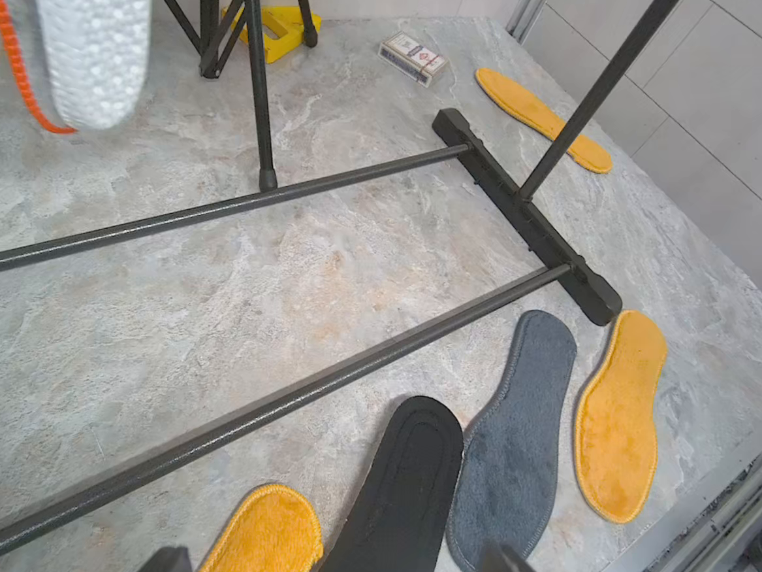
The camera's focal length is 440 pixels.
Should the gripper translate right or left in the image frame to increase separation from the yellow insole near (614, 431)?
left

If the gripper were moved 100 mm forward, would its fingertips stop short of the yellow insole? Answer yes or no.
yes

